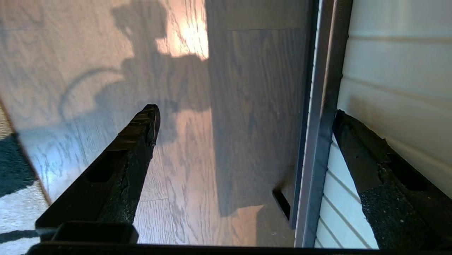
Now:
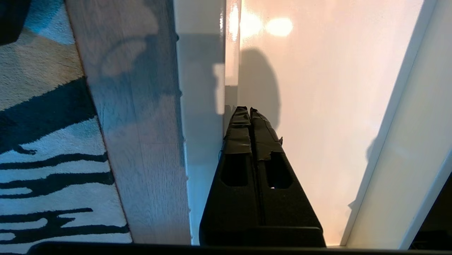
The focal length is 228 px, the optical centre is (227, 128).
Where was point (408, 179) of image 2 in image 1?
out of view
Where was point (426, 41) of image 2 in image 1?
out of view
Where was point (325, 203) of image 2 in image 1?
out of view
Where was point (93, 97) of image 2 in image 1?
[30, 158]
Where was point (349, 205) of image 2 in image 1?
out of view
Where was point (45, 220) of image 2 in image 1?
out of view
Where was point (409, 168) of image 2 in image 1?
out of view
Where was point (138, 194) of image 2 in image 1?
out of view
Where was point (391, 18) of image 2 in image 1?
out of view
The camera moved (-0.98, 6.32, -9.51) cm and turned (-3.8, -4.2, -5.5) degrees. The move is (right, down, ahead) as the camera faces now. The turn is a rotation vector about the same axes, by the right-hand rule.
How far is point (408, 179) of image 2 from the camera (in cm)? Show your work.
Same point in image 1: out of view, so can't triangulate
Estimated depth ≈ 24.0 cm
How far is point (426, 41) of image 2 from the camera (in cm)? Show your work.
Same point in image 1: out of view, so can't triangulate
Estimated depth ≈ 21.5 cm
